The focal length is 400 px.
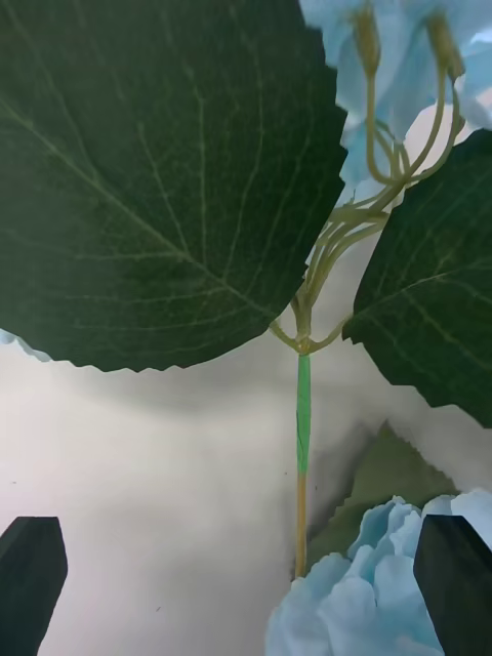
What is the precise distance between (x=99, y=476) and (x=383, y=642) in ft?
0.39

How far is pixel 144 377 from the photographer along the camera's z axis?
0.17 metres

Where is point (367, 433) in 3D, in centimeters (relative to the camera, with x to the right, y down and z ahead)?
(5.6, 4.8, 18.3)

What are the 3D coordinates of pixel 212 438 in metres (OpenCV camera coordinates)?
(-0.013, 0.048, 0.174)

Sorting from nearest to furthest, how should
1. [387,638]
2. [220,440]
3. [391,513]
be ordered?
1. [387,638]
2. [391,513]
3. [220,440]

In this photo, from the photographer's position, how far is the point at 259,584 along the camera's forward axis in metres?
0.18

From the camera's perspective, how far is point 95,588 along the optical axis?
0.565 ft

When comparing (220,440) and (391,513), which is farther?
(220,440)

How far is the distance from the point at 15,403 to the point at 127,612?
104 millimetres

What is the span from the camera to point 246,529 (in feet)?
0.59

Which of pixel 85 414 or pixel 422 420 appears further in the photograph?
pixel 422 420

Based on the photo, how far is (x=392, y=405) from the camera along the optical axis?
18.4cm

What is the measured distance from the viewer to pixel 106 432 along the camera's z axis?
0.17 m

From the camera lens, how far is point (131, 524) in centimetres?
17.2

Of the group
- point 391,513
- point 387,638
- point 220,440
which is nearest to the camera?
point 387,638

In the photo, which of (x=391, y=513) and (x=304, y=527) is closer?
(x=391, y=513)

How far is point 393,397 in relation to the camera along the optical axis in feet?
0.60

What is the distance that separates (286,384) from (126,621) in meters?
0.13

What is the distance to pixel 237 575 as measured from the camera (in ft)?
0.59

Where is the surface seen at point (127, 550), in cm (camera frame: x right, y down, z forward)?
(-5.0, 9.7, 17.3)

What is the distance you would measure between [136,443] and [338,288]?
0.11 metres

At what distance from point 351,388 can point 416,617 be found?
0.09m

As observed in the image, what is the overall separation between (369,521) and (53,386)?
136mm
